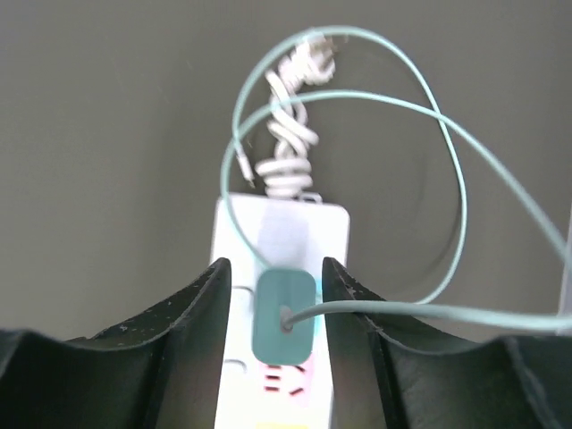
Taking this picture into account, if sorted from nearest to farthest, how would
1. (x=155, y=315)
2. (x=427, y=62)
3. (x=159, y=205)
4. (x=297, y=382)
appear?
1. (x=155, y=315)
2. (x=297, y=382)
3. (x=159, y=205)
4. (x=427, y=62)

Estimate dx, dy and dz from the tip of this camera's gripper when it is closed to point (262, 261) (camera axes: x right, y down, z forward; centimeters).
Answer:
(-1.0, 0.5, 4.9)

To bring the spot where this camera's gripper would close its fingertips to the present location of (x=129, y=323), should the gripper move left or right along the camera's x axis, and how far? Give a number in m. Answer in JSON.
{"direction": "left", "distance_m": 0.033}

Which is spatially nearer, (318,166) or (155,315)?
(155,315)

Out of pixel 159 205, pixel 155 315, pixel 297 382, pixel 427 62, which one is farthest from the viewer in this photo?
pixel 427 62

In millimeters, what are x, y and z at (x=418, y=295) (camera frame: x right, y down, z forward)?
(92, 54, 242)

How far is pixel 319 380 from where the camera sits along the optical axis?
0.206 m

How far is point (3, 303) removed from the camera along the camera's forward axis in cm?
21.8

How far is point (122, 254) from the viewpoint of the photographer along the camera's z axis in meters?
0.226

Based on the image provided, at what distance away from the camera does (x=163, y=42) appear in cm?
23.7

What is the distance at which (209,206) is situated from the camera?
0.233m

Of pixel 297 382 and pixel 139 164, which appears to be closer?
pixel 297 382

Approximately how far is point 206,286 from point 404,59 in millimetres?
224

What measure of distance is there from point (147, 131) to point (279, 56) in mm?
103

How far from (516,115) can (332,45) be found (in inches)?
5.72

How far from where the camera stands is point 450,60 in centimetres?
25.4

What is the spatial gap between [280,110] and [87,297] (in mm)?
172

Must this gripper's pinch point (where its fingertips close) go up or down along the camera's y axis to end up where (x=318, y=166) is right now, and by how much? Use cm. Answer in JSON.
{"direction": "up", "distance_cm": 5.5}

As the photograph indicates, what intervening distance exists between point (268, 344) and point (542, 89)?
269mm

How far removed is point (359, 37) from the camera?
0.815 feet

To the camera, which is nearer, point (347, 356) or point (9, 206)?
point (347, 356)

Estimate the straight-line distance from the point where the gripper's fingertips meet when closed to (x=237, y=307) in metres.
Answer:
0.066

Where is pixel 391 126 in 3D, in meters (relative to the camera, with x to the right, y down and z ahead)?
(0.075, -0.064, 0.247)

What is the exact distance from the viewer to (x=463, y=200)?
0.247 meters

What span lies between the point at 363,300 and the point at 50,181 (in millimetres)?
221

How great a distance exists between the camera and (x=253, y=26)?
0.796 ft

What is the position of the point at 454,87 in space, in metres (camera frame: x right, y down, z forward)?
(0.123, -0.095, 0.253)
